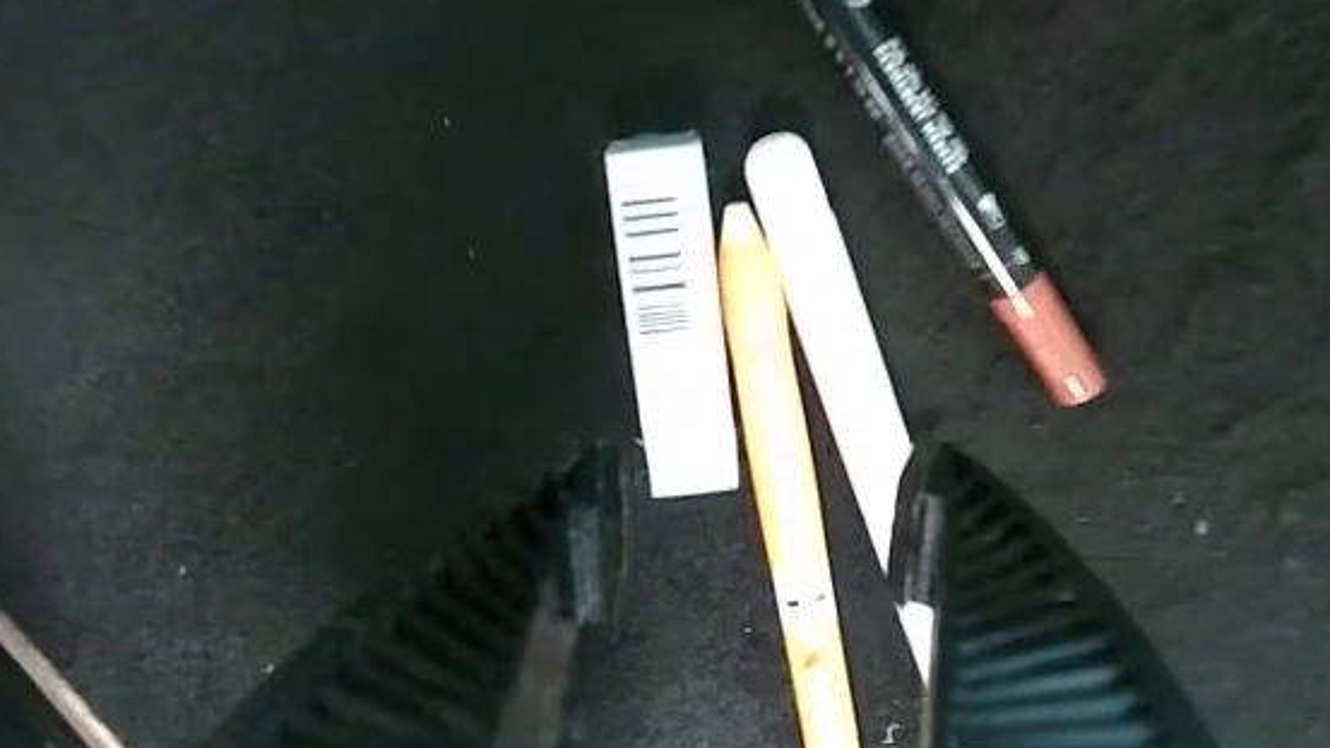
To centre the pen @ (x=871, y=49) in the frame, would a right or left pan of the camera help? Right
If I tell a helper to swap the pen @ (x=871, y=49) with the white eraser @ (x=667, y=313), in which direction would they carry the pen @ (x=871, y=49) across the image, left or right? Left
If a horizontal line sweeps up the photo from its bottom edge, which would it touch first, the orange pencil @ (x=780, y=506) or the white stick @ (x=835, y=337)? The orange pencil
